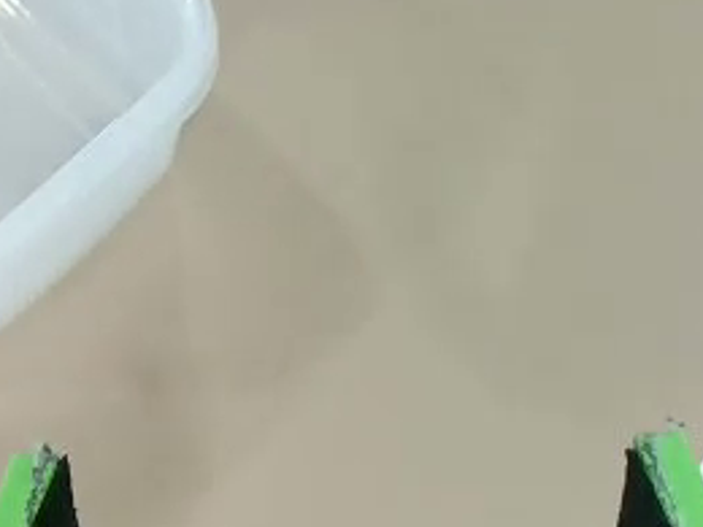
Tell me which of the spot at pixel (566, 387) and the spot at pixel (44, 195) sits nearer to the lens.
Between the spot at pixel (566, 387) and the spot at pixel (44, 195), the one closer to the camera is the spot at pixel (44, 195).
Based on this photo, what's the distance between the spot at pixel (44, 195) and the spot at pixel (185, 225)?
The vector from the spot at pixel (44, 195) to the spot at pixel (185, 225) has a length of 126 millimetres.
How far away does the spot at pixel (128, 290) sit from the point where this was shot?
The range from the camera to the spot at pixel (128, 290) is 428 millimetres.
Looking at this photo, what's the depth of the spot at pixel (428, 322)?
The depth at the spot at pixel (428, 322) is 442 millimetres.
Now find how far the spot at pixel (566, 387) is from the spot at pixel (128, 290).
Going straight from the spot at pixel (128, 290) to the spot at pixel (566, 387) covers 203 millimetres.
